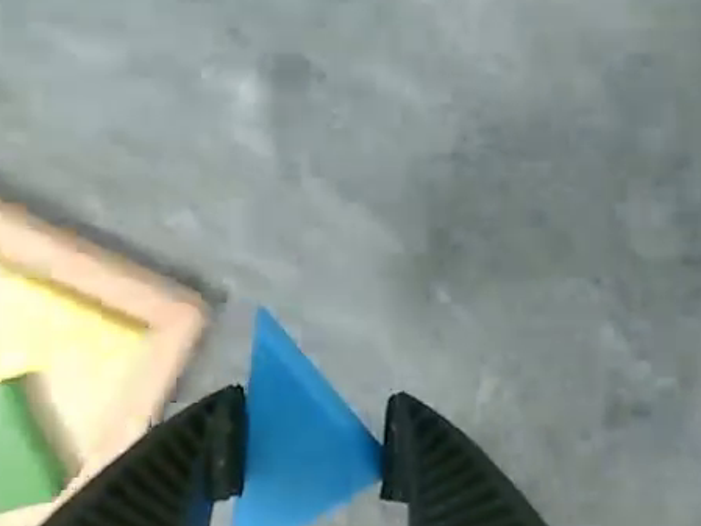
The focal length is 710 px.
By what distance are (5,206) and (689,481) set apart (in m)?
0.19

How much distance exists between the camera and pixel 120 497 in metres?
0.09

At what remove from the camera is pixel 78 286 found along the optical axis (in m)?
0.17

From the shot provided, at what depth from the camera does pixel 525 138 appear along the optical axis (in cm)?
17.1

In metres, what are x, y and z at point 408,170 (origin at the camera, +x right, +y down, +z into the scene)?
(0.014, -0.022, 0.171)

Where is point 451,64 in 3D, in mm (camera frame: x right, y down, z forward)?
(23, -45, 165)

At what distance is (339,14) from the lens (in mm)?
160

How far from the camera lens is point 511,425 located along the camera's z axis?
193mm

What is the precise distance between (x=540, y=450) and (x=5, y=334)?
5.63 inches

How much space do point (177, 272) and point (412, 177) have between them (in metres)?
0.06

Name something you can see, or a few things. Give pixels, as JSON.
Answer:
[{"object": "light blue triangle", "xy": [297, 444]}]

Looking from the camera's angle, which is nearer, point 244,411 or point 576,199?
point 244,411

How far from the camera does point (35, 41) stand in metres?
0.15

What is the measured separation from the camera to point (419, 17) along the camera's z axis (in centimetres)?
16.2

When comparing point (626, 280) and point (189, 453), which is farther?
point (626, 280)

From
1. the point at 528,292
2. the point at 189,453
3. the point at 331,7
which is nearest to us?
the point at 189,453

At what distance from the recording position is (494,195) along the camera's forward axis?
0.17 meters
